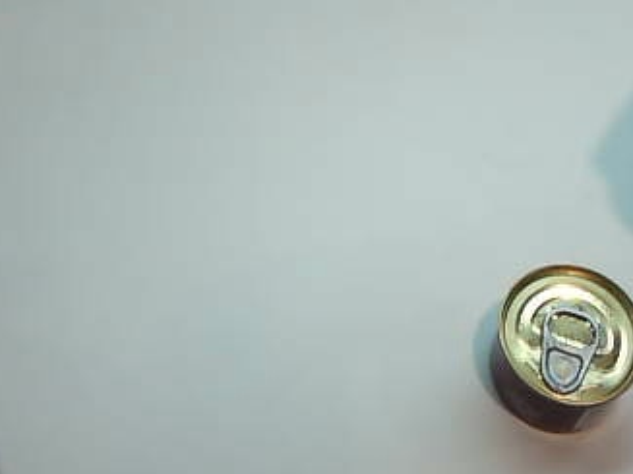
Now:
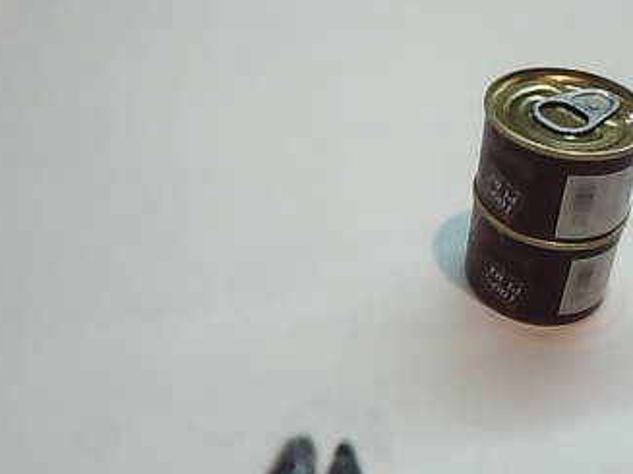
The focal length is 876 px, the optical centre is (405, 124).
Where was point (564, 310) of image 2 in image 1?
[578, 427]
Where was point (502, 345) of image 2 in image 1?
[523, 460]
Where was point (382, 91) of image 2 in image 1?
[387, 121]
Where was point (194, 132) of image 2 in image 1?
[209, 208]
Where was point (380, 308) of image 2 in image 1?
[411, 428]
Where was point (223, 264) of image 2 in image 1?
[263, 388]
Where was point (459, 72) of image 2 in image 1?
[463, 80]
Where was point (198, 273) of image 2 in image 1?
[242, 405]
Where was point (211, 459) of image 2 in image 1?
out of view
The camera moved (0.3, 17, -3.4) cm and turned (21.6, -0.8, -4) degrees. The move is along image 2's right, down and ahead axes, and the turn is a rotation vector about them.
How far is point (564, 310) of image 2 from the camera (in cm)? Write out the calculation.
Match in image 1: (578, 427)
Lens distortion: small
Corrected for the turn = (578, 427) rotated by (-21.6, 0.8, 4) degrees = (595, 895)
Parallax in y = 895 - 310 = 585 px
Pixels from centre = 895 - 124 = 771 px
Depth = (focal length · move down - pixels from centre · move ahead) / parallax = (876 · 17 - 771 · (-3.4)) / 585 = (14892 - (-2621.4)) / 585 = 17513.4 / 585 = 29.9 cm
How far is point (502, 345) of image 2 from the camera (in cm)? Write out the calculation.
Match in image 1: (523, 460)
Lens distortion: small
Corrected for the turn = (523, 460) rotated by (-21.6, 0.8, 4) degrees = (525, 942)
Parallax in y = 942 - 345 = 597 px
Pixels from centre = 942 - 124 = 818 px
Depth = (focal length · move down - pixels from centre · move ahead) / parallax = (876 · 17 - 818 · (-3.4)) / 597 = (14892 - (-2781.2)) / 597 = 17673.2 / 597 = 29.6 cm
